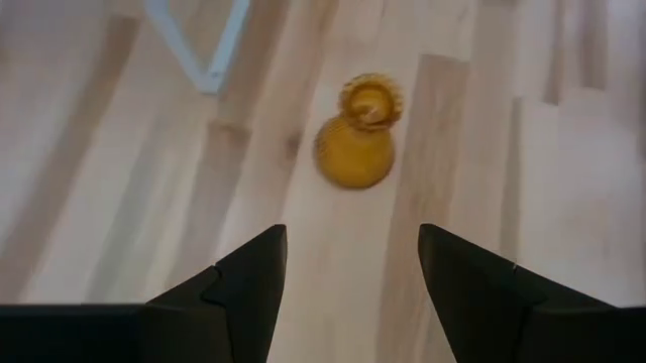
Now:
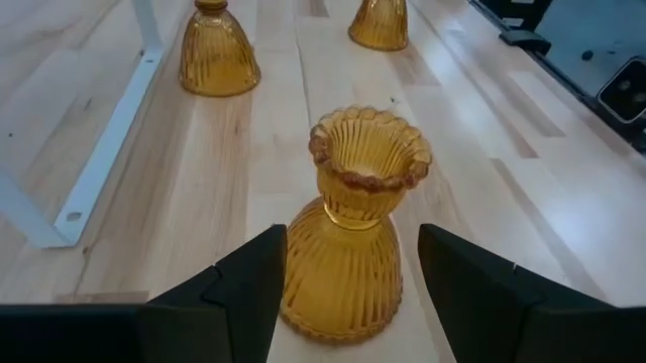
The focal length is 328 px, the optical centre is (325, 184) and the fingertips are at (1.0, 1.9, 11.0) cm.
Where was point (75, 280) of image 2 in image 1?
[216, 116]
